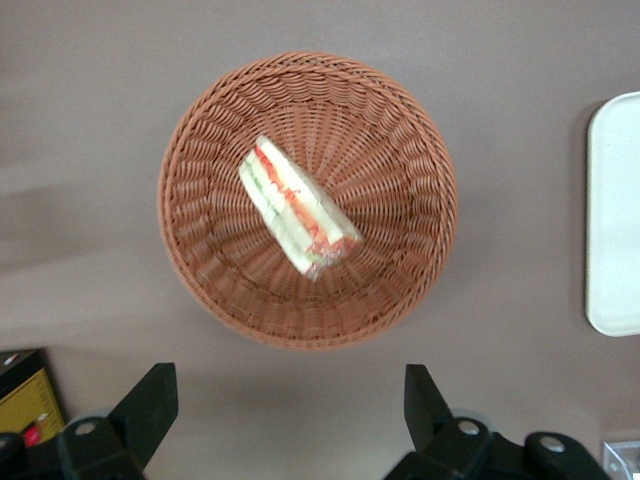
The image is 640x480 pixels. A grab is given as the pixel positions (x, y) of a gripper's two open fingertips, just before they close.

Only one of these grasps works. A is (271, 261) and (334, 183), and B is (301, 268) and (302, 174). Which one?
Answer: A

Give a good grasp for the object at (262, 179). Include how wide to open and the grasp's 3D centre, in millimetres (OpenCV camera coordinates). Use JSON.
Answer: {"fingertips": [[272, 258], [332, 186]], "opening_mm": 83, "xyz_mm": [-18, -19, 334]}

